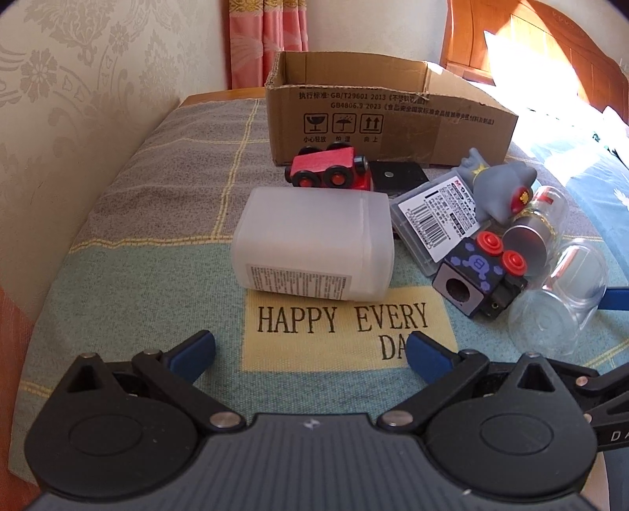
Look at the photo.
pixel [199, 313] or pixel [116, 417] farther away = Pixel [199, 313].
pixel [322, 106]–the white tub at [311, 244] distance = 5 inches.
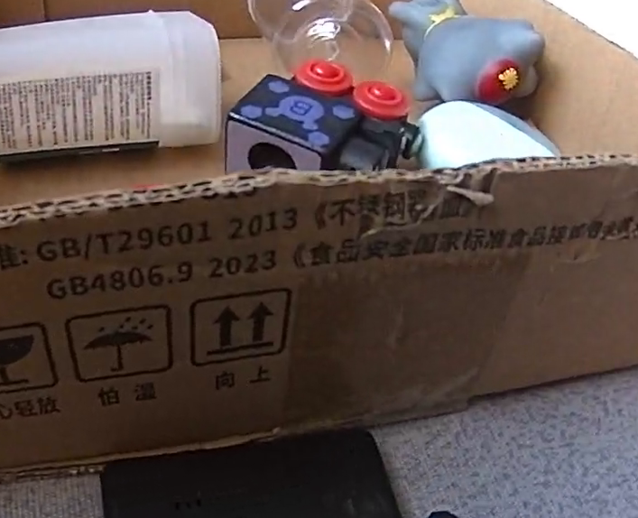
the dark cube toy at [310, 124] or the cardboard box at [392, 313] farther away = The dark cube toy.
the white bottle at [89, 87]–the dark cube toy at [310, 124] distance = 3 inches.
